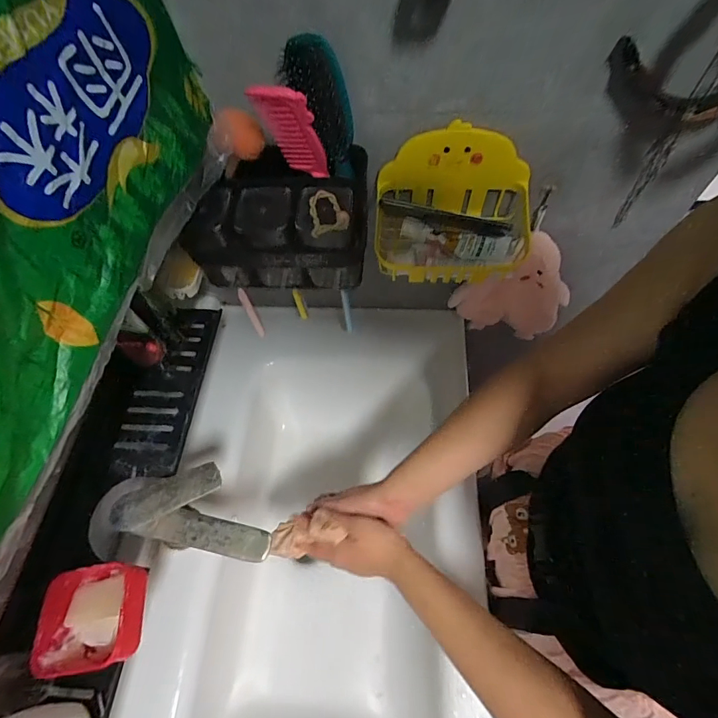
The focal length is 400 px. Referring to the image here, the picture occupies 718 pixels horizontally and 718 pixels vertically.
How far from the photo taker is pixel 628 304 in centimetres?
33.6

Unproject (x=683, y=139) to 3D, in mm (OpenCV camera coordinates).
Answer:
(364, -246, 445)

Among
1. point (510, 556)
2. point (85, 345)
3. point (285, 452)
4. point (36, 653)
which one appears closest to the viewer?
point (85, 345)

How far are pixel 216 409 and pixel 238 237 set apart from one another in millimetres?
370

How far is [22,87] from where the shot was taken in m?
0.220

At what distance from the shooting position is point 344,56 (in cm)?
45.8

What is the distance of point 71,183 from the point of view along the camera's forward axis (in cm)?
25.2

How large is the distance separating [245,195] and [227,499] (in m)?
0.453

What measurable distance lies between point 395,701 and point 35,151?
2.424 ft

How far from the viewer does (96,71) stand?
0.258 metres

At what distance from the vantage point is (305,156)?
17.10 inches

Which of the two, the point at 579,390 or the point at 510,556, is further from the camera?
the point at 510,556

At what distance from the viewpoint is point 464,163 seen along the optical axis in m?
0.490

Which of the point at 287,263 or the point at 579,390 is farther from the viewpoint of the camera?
the point at 287,263

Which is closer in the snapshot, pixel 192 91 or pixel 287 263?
pixel 192 91

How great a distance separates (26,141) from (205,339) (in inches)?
14.93

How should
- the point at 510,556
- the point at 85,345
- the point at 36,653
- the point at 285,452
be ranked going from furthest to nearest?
the point at 285,452, the point at 510,556, the point at 36,653, the point at 85,345

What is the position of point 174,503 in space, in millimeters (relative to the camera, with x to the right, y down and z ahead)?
(-207, 163, 448)

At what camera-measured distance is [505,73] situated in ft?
1.369

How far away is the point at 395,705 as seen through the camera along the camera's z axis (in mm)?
566

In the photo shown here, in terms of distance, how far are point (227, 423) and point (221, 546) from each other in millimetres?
301

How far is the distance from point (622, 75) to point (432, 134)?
0.192 meters

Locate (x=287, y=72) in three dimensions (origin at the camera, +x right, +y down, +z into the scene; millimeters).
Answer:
(-71, -284, 394)
